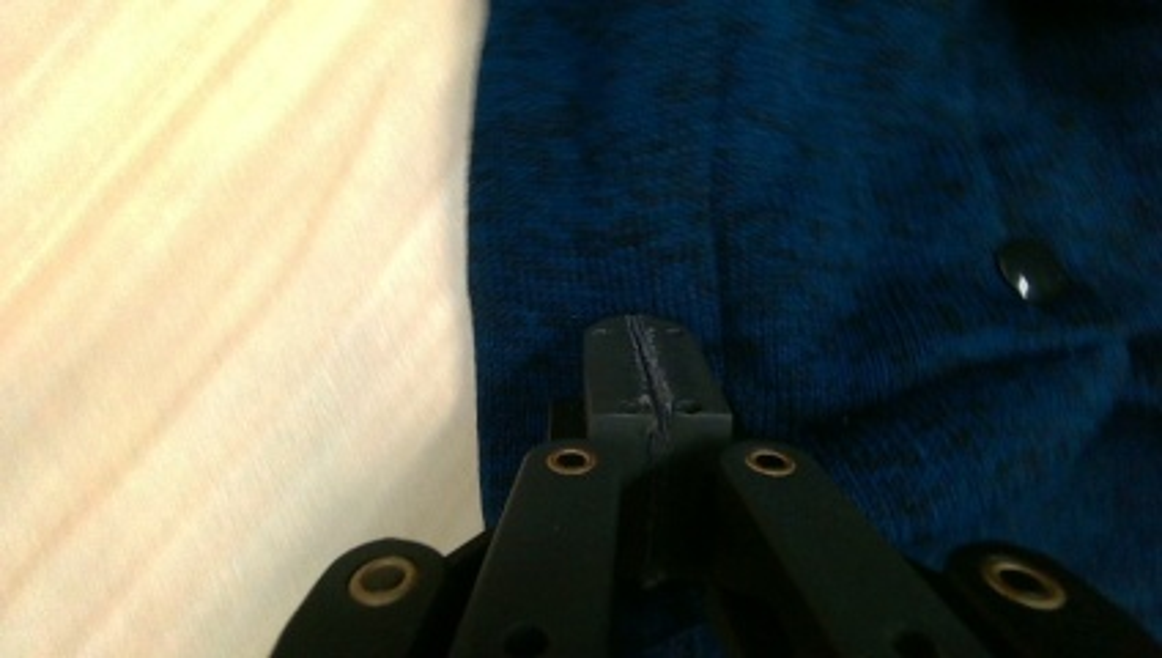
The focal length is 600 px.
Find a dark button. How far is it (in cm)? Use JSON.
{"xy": [1029, 272], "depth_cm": 10.6}
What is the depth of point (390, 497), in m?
0.112
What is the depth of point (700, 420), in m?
0.077
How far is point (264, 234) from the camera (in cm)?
11.9
